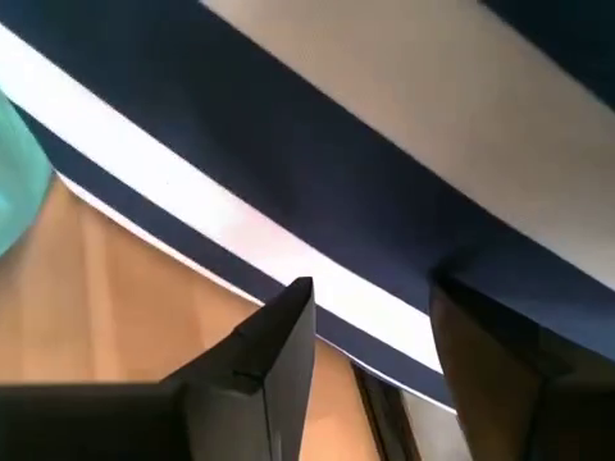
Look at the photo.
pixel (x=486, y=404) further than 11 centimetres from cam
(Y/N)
N

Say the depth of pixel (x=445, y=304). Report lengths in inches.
3.6 inches

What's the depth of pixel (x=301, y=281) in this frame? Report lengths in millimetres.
99 millimetres

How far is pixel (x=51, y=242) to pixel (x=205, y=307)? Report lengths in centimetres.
9.9 centimetres

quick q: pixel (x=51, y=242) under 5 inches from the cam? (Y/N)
N

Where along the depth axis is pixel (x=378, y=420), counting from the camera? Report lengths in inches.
11.6 inches

